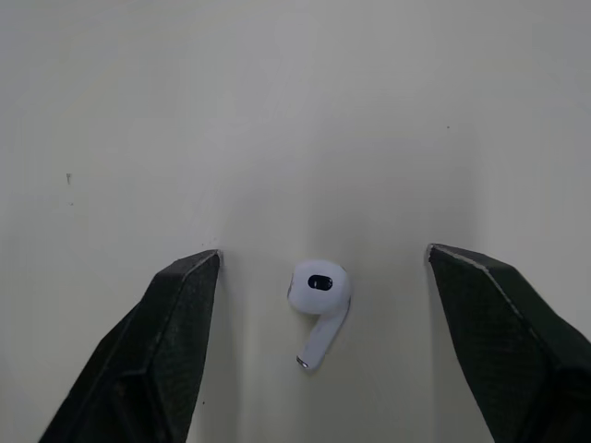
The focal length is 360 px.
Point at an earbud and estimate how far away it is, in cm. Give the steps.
Pixel: (320, 285)
Opposite edges: (319, 260), (319, 365)
Size in the image = 365 - 260 = 105 px
Actual size ~ 3.5 cm
Depth = focal length * actual size / size in the image = 360 * 3.5 / 105 = 12.0 cm
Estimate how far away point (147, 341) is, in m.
0.062
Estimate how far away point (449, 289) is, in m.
0.092
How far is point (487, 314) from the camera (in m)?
0.073
